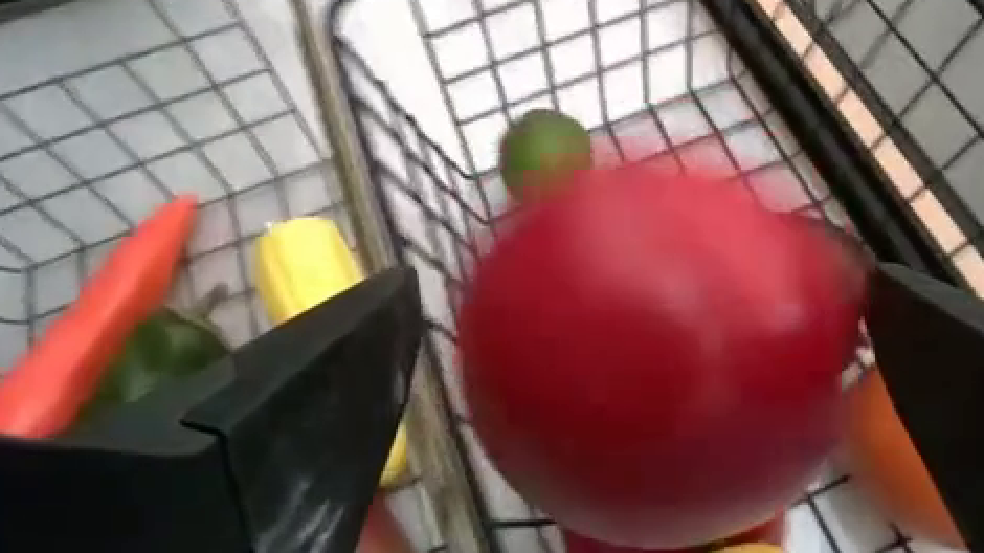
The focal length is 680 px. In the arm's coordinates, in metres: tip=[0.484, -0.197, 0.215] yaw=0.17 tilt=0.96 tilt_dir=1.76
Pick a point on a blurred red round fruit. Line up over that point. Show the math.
Blurred red round fruit: pixel (660, 357)
Where the gripper would land: (639, 297)
Gap right in the image ≈ 0.001 m
Gap up in the image ≈ -0.016 m
Image right, in the arm's axes = (cos(yaw), sin(yaw)) = (cos(0.17), sin(0.17)) = (0.986, 0.169)
Image up, in the arm's axes = (-sin(yaw), cos(yaw)) = (-0.169, 0.986)
Move = gap right × image right + gap up × image up = 0.001 × (0.986, 0.169) + (-0.016) × (-0.169, 0.986) = (0.004, -0.016) m
New position = tip + move = (0.484, -0.197) + (0.004, -0.016) = (0.488, -0.213) m
Distance to move = √(0.004² + (-0.016)²) = 0.016 m
Lined up before moving (within 0.02 m)? 0.016 < 0.02, so yes
